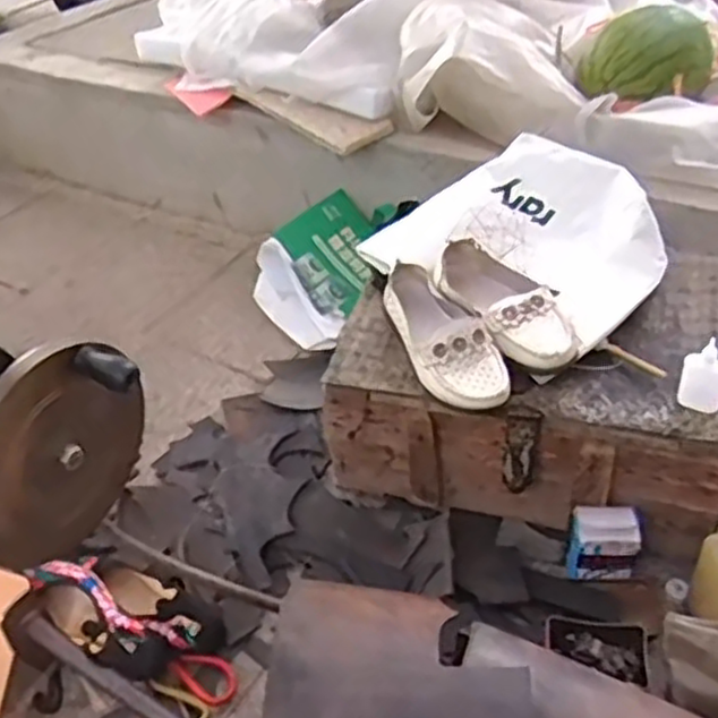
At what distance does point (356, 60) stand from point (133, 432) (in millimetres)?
845

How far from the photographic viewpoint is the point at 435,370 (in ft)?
2.918

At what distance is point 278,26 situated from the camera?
1338mm

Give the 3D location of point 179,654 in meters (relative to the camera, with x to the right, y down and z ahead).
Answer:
(-0.205, 0.339, 0.929)

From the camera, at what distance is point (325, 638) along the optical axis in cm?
73.7

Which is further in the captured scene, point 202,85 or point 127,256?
point 127,256

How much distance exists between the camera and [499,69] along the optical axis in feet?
3.630

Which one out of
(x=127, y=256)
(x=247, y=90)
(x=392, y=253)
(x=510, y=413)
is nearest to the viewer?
(x=510, y=413)

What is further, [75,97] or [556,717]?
[75,97]

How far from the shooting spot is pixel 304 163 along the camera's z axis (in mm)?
1426

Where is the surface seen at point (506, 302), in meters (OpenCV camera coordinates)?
(0.168, -0.063, 0.920)

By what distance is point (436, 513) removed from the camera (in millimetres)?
1048

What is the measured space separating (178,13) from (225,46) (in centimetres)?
13.6

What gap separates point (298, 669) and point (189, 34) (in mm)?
1112

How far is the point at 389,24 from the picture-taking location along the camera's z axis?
128.7cm

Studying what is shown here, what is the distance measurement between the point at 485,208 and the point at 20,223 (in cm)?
107.0

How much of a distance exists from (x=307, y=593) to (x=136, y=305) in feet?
2.744

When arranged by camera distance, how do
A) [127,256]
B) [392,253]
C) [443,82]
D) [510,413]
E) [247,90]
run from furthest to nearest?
[127,256] > [247,90] > [443,82] > [392,253] > [510,413]

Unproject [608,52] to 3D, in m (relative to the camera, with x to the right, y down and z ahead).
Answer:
(0.349, -0.425, 1.144)

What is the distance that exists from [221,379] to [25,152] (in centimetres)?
86.1

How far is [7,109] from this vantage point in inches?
68.05

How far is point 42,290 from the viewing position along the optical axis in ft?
5.054

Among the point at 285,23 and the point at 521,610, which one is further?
the point at 285,23
